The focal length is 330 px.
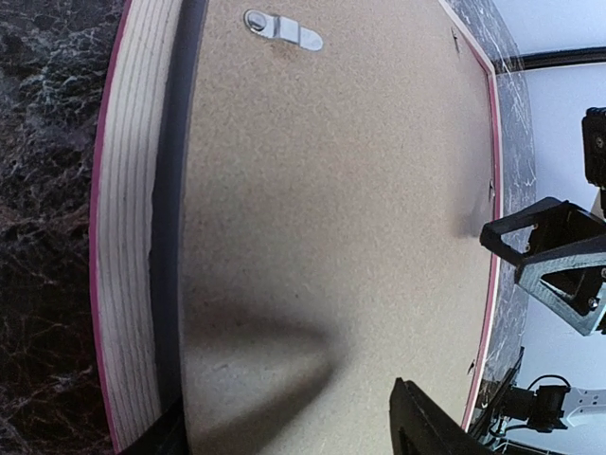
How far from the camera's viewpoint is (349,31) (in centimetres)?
12.4

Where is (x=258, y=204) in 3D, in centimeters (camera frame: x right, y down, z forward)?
(-1.1, -0.7, 9.5)

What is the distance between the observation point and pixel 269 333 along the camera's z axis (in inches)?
3.87

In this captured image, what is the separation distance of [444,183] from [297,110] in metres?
0.128

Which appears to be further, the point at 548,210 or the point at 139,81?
the point at 548,210

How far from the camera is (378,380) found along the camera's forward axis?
0.147 meters

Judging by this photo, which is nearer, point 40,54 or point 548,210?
point 40,54

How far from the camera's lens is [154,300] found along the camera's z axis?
84mm

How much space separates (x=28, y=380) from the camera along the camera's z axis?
6.5cm

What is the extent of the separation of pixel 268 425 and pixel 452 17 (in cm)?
32.2

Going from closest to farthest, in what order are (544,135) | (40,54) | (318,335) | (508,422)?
(40,54), (318,335), (508,422), (544,135)

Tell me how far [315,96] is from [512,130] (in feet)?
1.468

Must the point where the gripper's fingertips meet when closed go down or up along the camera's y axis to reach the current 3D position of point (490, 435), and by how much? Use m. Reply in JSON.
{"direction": "down", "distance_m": 0.338}

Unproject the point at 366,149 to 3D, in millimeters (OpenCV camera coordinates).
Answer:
(30, -33, 132)

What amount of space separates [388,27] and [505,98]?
357mm

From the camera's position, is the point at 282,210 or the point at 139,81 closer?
the point at 139,81

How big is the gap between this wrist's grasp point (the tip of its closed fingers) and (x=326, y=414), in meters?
0.038

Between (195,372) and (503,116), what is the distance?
18.15 inches

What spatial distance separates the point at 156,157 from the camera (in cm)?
8.3

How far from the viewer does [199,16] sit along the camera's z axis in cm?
8.3

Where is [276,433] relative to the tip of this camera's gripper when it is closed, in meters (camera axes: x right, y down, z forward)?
(-0.009, 0.020, 0.009)

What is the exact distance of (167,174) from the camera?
0.085 metres

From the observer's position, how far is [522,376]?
2.082 ft

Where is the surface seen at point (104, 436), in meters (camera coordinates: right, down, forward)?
(-0.062, 0.068, 0.079)

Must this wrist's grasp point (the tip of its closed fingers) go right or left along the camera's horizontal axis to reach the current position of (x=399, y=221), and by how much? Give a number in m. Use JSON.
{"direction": "right", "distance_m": 0.048}

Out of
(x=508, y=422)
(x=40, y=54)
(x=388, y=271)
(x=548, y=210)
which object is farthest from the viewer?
(x=508, y=422)

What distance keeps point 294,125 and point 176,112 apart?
0.039m
